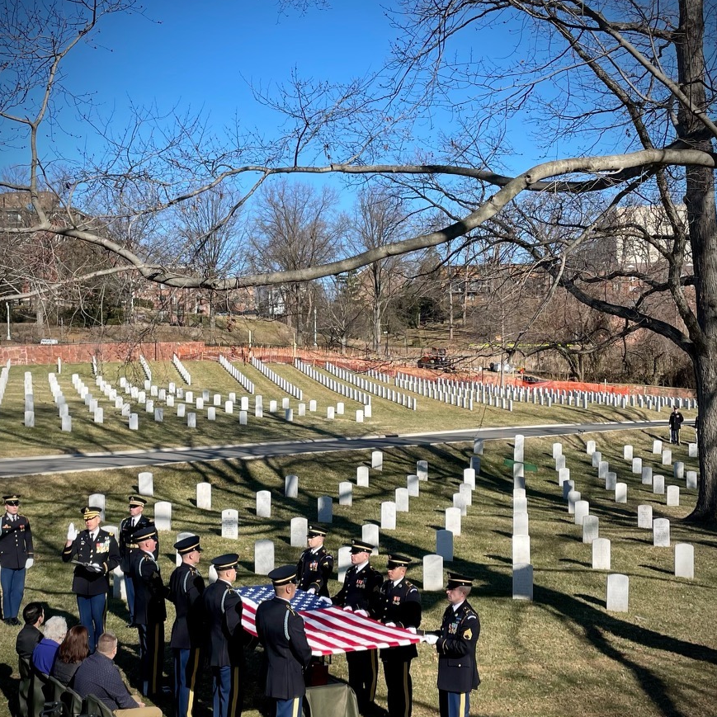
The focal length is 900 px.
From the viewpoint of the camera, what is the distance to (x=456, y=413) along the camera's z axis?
130ft

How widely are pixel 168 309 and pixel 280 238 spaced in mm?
9741

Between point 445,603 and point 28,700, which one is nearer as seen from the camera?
point 28,700

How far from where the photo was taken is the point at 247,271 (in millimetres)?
9480

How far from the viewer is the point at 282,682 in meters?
7.35

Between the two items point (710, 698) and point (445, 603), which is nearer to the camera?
point (710, 698)

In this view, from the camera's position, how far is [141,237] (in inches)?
279

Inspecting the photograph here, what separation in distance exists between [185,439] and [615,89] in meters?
21.4

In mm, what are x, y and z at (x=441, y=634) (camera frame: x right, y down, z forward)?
(725, 2406, 7811)

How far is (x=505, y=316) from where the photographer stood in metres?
9.19

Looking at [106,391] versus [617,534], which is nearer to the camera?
[617,534]

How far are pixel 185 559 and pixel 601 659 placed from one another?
16.9 ft

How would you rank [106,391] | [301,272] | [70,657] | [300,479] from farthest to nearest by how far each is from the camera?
[106,391]
[300,479]
[70,657]
[301,272]

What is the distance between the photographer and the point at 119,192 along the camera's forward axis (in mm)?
7066

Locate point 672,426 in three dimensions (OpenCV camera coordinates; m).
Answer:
(12.19, 2.67, 35.10)

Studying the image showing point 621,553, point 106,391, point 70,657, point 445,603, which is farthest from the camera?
point 106,391

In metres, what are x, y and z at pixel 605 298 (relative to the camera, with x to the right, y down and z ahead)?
(5.08, -1.24, 18.67)

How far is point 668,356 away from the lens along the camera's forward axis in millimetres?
41211

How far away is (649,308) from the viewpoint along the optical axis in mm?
19772

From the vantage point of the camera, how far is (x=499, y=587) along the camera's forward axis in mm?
14045

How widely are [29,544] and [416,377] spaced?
34.0 metres

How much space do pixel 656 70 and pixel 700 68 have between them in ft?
18.9

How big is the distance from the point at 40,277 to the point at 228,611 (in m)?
3.44
